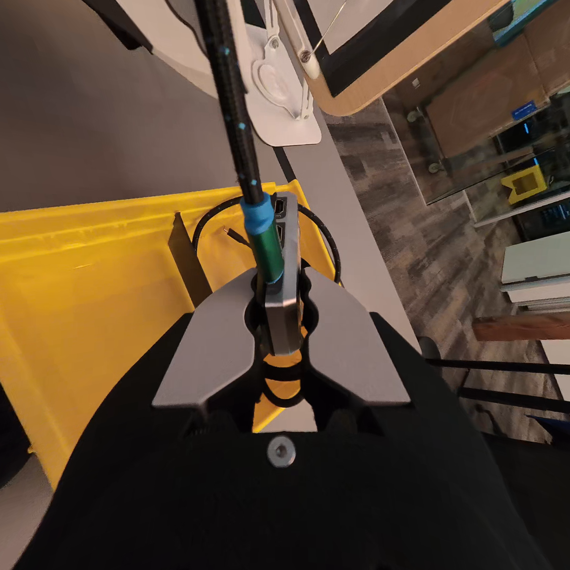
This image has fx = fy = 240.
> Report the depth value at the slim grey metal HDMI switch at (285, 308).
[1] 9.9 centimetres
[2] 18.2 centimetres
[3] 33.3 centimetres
[1]
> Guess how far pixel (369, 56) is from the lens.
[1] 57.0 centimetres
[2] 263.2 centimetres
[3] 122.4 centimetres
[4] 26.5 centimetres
[4]
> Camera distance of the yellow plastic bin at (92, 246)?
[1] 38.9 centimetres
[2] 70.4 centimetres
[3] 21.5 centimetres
[3]
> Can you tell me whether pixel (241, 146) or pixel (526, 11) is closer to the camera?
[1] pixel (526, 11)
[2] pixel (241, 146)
[2]
